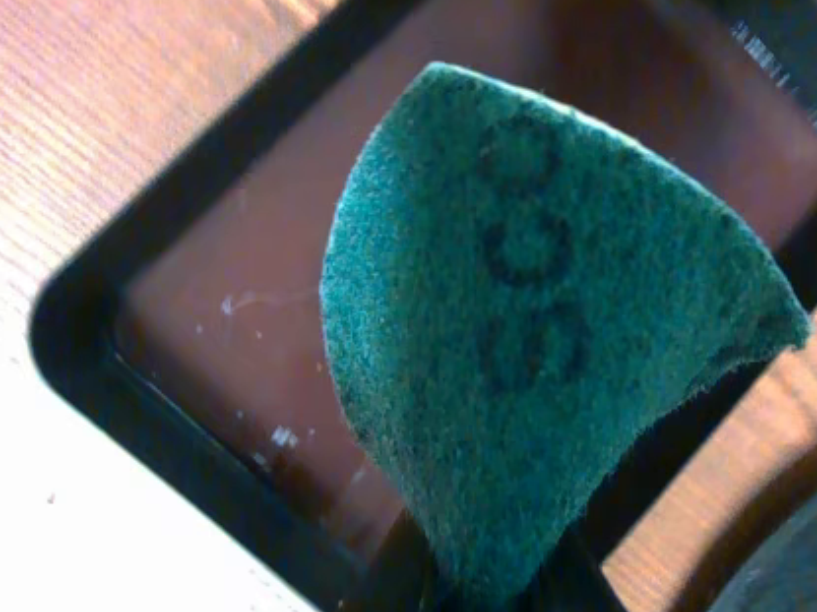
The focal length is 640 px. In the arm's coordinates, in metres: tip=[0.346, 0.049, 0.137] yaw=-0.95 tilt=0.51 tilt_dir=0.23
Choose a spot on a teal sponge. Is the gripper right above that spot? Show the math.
Teal sponge: pixel (534, 331)
Spot straight below the gripper: (474, 518)
Error right in the image ≈ 0.000 m
Error up in the image ≈ 0.029 m
Image right, in the arm's axes = (cos(yaw), sin(yaw)) = (cos(-0.95), sin(-0.95)) = (0.582, -0.813)
Image up, in the arm's axes = (-sin(yaw), cos(yaw)) = (0.813, 0.582)
Move = error right × image right + error up × image up = 0.000 × (0.582, -0.813) + 0.029 × (0.813, 0.582) = (0.024, 0.017) m
Target = tip + move = (0.346, 0.049) + (0.024, 0.017) = (0.370, 0.066) m
Length of the move = √(0.024² + 0.017²) = 0.029 m
Lined up (within 0.02 m)? 0.029 ≥ 0.02, so no
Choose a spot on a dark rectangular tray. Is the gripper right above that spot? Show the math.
Dark rectangular tray: pixel (105, 331)
Spot straight below the gripper: (474, 518)
Error right in the image ≈ -0.099 m
Error up in the image ≈ 0.020 m
Image right, in the arm's axes = (cos(yaw), sin(yaw)) = (cos(-0.95), sin(-0.95)) = (0.582, -0.813)
Image up, in the arm's axes = (-sin(yaw), cos(yaw)) = (0.813, 0.582)
Move = error right × image right + error up × image up = -0.099 × (0.582, -0.813) + 0.020 × (0.813, 0.582) = (-0.041, 0.092) m
Target = tip + move = (0.346, 0.049) + (-0.041, 0.092) = (0.305, 0.141) m
Length of the move = √((-0.041)² + 0.092²) = 0.101 m
Lined up (within 0.02 m)? 0.101 ≥ 0.02, so no
